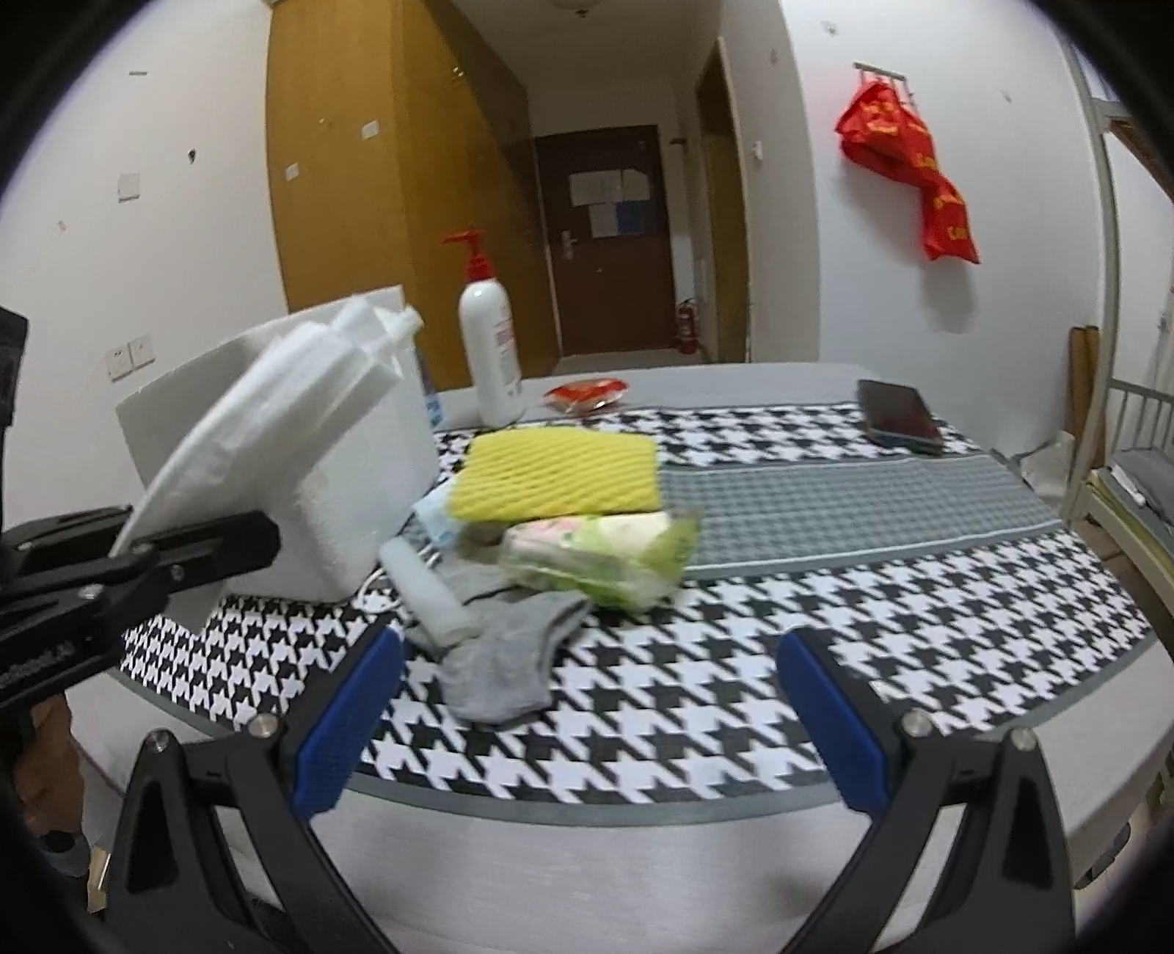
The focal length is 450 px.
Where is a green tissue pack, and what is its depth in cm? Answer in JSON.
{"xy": [602, 551], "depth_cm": 19.9}
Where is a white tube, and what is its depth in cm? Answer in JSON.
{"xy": [430, 588], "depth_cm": 21.6}
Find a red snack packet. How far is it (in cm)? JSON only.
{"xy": [588, 393], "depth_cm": 43.1}
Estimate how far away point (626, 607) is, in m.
0.20
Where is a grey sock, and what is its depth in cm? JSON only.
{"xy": [507, 654], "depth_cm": 17.4}
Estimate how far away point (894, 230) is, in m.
0.94
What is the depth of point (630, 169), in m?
2.97
